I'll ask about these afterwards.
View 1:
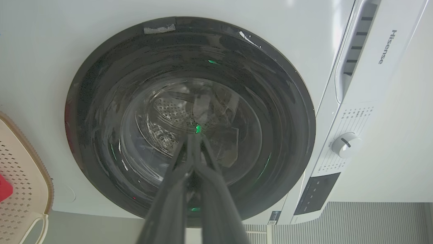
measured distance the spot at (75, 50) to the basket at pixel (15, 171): 326 millimetres
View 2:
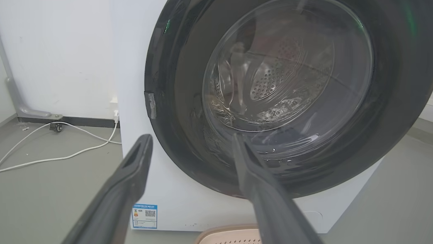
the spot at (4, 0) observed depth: 709 millimetres
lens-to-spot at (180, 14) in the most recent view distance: 291 millimetres
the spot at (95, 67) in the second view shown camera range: 907 millimetres
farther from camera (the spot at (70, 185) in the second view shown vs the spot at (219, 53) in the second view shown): the spot at (70, 185) in the second view shown
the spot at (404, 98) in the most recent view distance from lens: 379 millimetres
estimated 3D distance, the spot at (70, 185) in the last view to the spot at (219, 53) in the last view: 755 millimetres
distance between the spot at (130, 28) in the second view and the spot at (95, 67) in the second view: 751 millimetres
